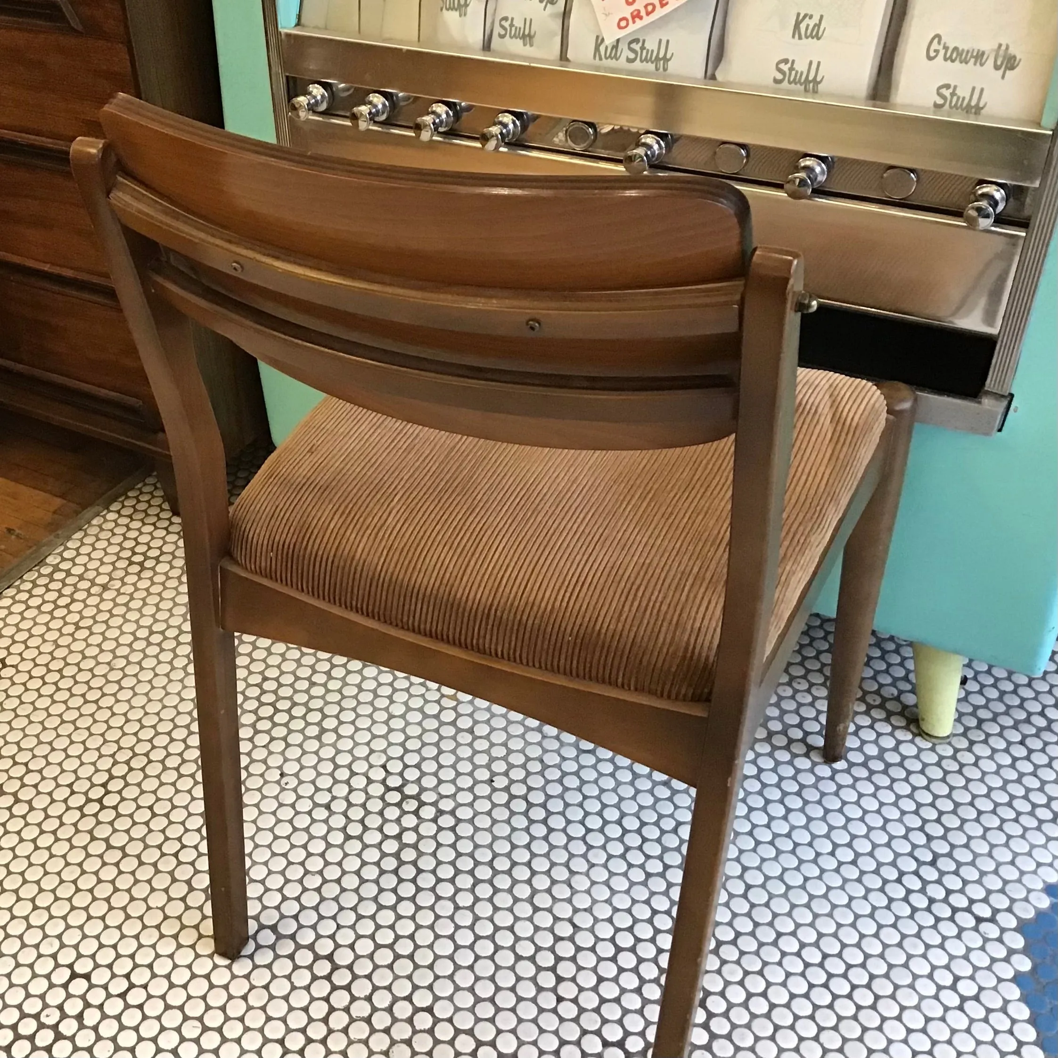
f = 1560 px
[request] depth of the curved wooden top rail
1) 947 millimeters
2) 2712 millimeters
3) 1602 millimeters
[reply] 1
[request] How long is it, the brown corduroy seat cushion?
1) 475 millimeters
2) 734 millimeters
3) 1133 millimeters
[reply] 1
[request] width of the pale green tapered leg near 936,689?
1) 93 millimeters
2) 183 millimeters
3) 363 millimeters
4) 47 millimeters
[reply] 4
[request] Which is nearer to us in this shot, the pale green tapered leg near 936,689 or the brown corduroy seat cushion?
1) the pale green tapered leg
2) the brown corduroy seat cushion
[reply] 2
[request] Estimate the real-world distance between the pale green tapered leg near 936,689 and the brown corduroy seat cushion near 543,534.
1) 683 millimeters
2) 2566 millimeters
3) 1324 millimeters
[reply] 1
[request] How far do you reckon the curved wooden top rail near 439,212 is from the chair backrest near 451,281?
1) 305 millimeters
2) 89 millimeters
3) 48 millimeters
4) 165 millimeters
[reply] 3
